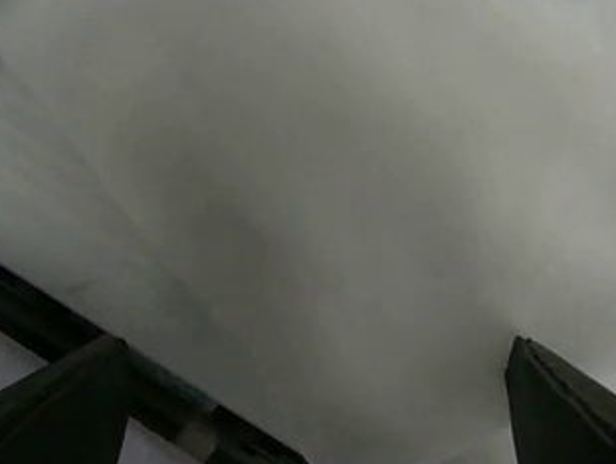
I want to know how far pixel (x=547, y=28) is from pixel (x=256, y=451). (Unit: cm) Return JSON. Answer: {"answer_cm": 10.3}
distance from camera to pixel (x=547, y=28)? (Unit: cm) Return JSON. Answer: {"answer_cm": 13.1}
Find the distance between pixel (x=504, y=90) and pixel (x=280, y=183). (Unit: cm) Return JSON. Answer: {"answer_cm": 4.3}
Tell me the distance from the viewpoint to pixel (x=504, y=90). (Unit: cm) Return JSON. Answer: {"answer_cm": 13.5}
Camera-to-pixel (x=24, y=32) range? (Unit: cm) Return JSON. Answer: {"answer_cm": 13.3}
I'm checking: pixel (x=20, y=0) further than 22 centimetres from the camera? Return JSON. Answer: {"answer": false}
